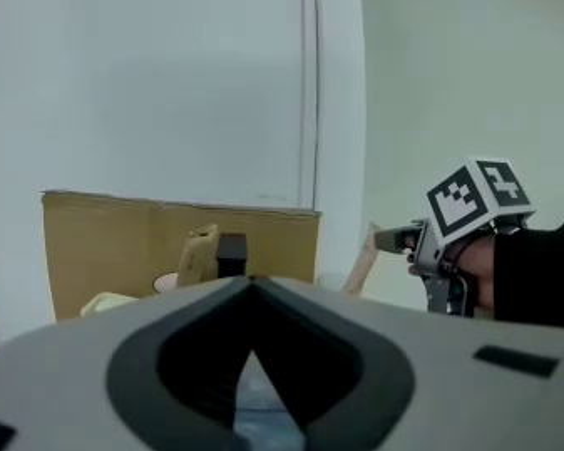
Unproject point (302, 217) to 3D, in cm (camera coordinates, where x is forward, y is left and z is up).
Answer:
(48.5, -3.8, 1.5)

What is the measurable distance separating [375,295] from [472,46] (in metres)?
0.902

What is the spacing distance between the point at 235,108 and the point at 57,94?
0.431 meters

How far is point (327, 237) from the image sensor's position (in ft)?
1.686

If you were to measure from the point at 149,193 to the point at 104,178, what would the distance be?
112 millimetres

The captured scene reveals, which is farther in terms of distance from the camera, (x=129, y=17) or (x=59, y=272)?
(x=59, y=272)

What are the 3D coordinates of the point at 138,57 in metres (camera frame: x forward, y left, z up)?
(0.398, 0.305, 0.343)

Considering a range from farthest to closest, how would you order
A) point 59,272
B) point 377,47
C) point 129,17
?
point 377,47, point 59,272, point 129,17

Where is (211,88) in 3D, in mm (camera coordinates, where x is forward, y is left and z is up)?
(440, 140, 273)

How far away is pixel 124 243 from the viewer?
46.4cm

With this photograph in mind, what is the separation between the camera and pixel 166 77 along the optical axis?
1.380ft

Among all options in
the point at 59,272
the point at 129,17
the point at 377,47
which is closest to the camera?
the point at 129,17

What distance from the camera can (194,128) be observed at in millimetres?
457

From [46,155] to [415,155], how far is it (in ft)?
3.257

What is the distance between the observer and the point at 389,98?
25.39 inches

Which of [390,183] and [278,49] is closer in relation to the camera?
[278,49]

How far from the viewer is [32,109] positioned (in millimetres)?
386

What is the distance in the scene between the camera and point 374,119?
65.5 cm

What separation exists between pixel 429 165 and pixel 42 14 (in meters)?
1.181

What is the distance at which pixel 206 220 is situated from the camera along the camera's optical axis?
0.470m

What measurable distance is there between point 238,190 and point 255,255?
0.435 ft

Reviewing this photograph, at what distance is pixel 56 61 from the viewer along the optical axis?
36.3 cm

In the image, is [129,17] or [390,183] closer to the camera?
[129,17]
